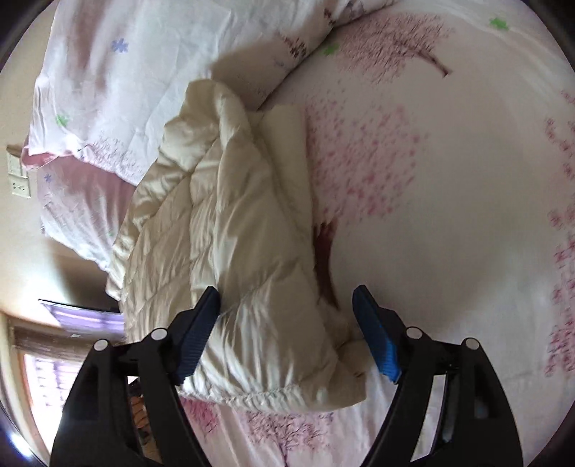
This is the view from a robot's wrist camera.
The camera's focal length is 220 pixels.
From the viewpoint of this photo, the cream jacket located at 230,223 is 12 cm away.
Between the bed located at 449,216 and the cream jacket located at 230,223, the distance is 12 cm.
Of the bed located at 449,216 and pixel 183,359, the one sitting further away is the bed located at 449,216.
